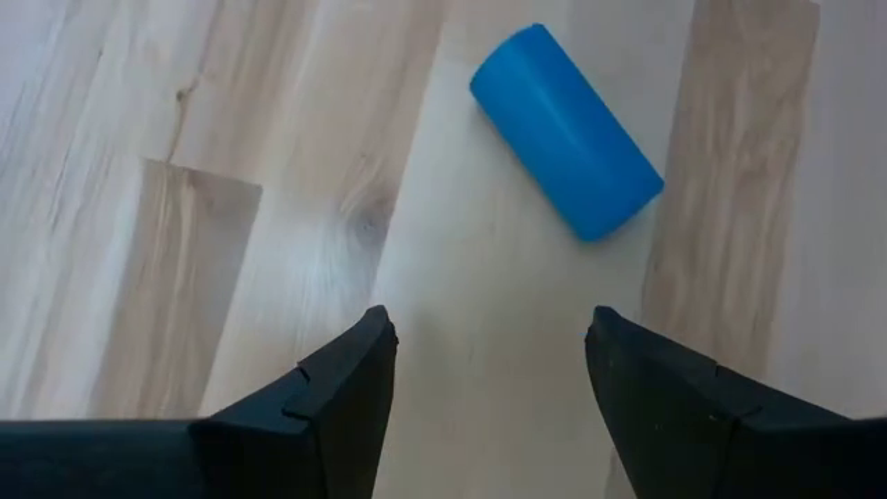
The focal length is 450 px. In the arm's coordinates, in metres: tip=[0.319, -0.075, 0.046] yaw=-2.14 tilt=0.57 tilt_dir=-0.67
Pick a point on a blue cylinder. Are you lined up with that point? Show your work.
Blue cylinder: pixel (552, 118)
Going straight down, the gripper lands at: (472, 337)
Error right in the picture ≈ 0.020 m
Error up in the picture ≈ 0.059 m
Picture right, in the arm's axes = (cos(yaw), sin(yaw)) = (cos(-2.14), sin(-2.14)) = (-0.539, -0.842)
Picture up, in the arm's axes = (-sin(yaw), cos(yaw)) = (0.842, -0.539)
Move = error right * picture right + error up * picture up = 0.020 * (-0.539, -0.842) + 0.059 * (0.842, -0.539) = (0.039, -0.049) m
Goal = tip + move = (0.319, -0.075) + (0.039, -0.049) = (0.358, -0.124) m
Distance to move = sqrt(0.039^2 + (-0.049)^2) = 0.063 m
Lined up (within 0.02 m)? 0.063 >= 0.02, so no
